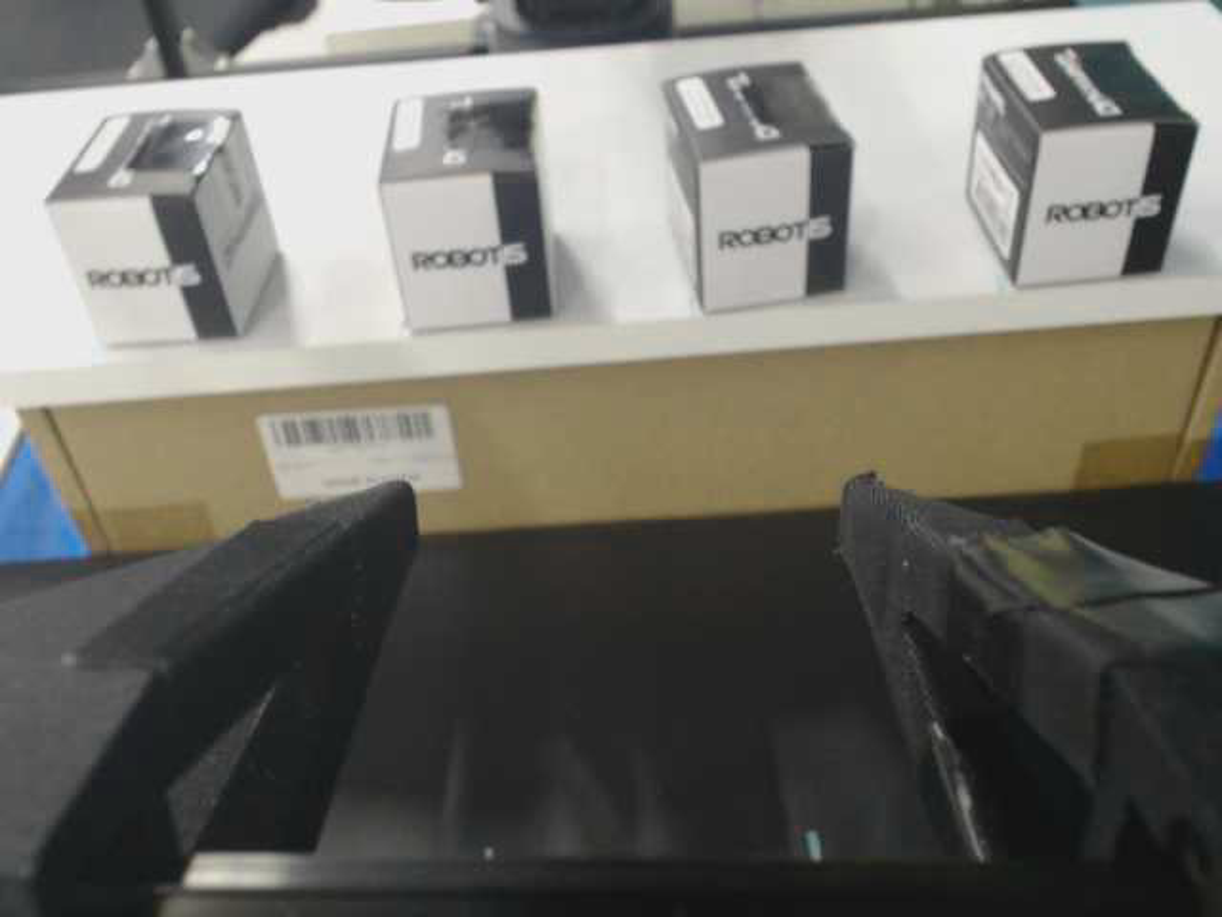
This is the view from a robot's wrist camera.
* **the box @ x=1079, y=142 grasp width:** 70 millimeters
* **the box @ x=1079, y=142 camera distance:** 362 millimeters
